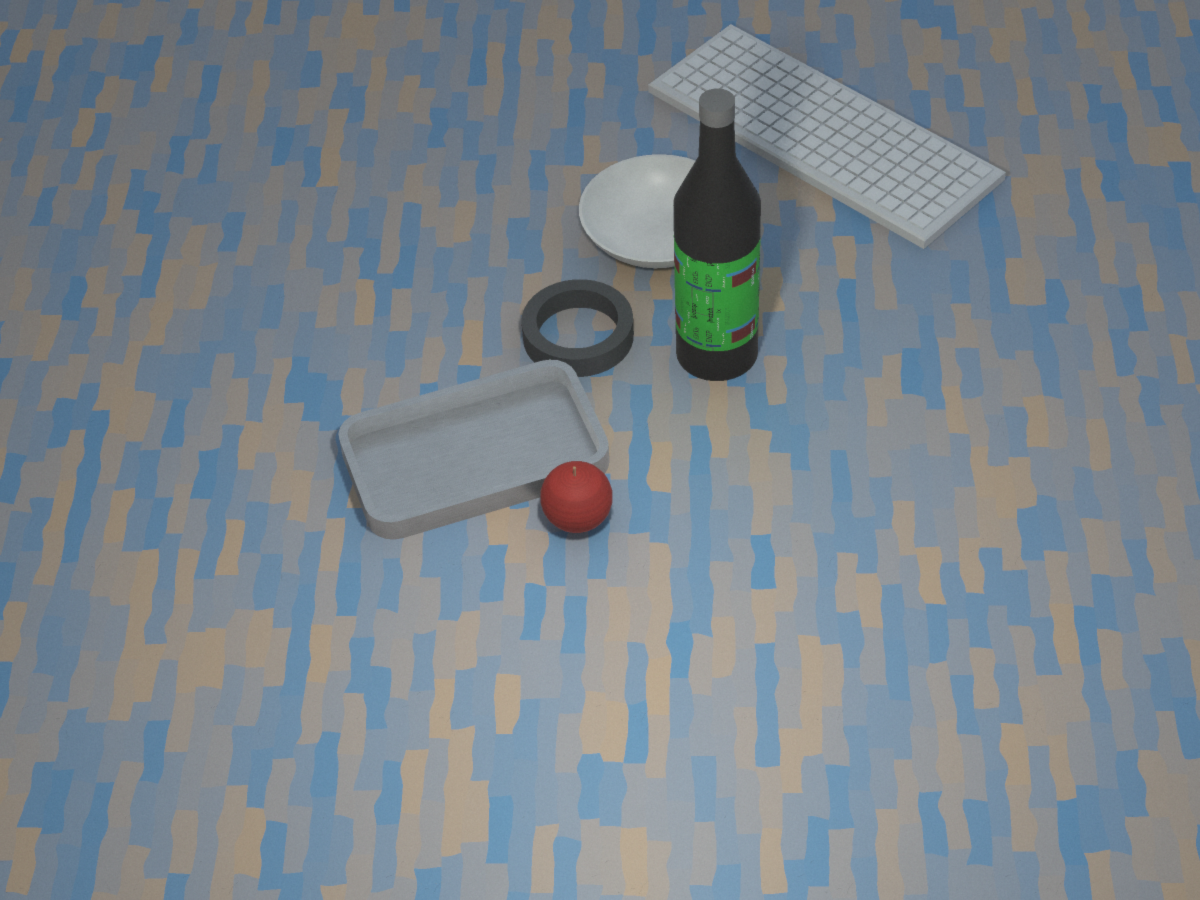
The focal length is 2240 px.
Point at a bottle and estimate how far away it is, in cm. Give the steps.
Position in the image: (717, 252)
Opposite edges: (674, 234), (759, 234)
Span in the image = 759 - 674 = 85 px
True span: about 7.3 cm
Distance from the camera = focal length * true span / span in the image = 2240 * 7.3 / 85 = 192.4 cm
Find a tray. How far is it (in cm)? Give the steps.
Position in the image: (469, 447)
Opposite edges: (353, 483), (594, 412)
Span in the image = sqrt((594 - 353)^2 + (483 - 412)^2) = 251 px
True span: about 22.4 cm
Distance from the camera = focal length * true span / span in the image = 2240 * 22.4 / 251 = 199.9 cm
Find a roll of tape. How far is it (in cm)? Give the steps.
Position in the image: (579, 298)
Opposite edges: (522, 328), (633, 328)
Span in the image = 633 - 522 = 111 px
True span: about 10.3 cm
Distance from the camera = focal length * true span / span in the image = 2240 * 10.3 / 111 = 207.9 cm
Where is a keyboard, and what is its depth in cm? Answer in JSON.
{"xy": [833, 136], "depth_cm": 223.9}
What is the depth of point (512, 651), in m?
1.858
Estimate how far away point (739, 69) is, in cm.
231.3
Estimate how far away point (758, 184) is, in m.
2.222
